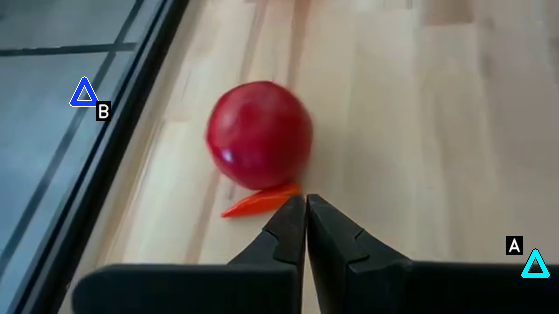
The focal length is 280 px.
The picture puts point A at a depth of 14.6 cm.
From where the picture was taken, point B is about 166.5 cm away.
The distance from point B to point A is 205.4 cm.
